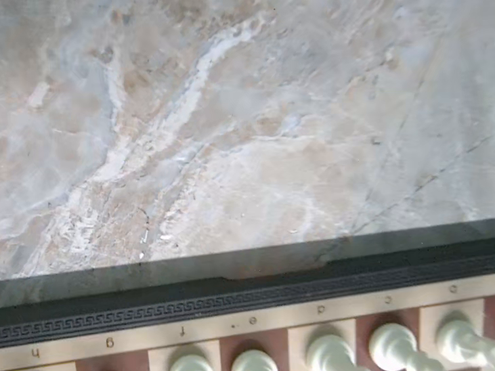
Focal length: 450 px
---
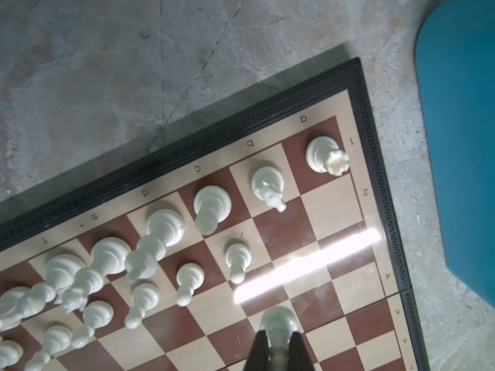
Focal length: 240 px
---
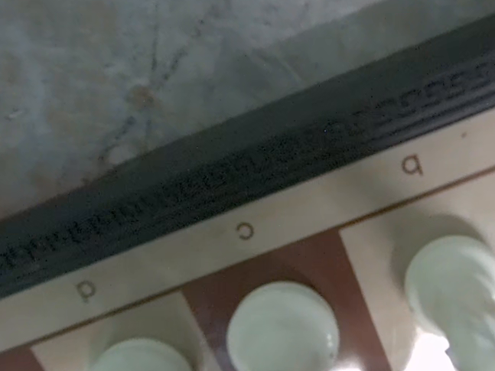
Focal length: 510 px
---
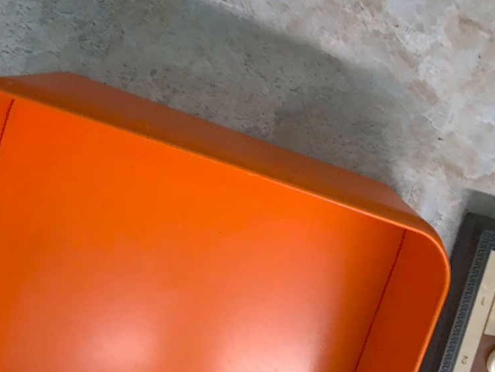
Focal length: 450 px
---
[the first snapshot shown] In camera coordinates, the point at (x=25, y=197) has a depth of 0.178 m.
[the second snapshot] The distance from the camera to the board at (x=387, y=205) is 0.141 m.
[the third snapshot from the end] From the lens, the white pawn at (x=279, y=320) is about 0.093 m away.
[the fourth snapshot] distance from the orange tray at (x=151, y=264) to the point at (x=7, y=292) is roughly 0.061 m
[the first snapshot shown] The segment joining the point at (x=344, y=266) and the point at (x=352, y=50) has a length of 0.087 m.
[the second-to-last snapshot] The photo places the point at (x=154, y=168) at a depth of 0.097 m.
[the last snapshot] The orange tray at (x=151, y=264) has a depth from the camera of 0.223 m.
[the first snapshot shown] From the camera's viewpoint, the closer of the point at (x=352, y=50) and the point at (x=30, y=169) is the point at (x=30, y=169).
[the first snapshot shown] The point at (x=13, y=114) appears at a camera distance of 0.175 m.
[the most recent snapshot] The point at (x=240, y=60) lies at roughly 0.203 m from the camera.
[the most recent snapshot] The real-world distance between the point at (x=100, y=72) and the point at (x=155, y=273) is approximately 0.088 m.
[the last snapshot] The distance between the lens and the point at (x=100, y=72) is 0.206 m.
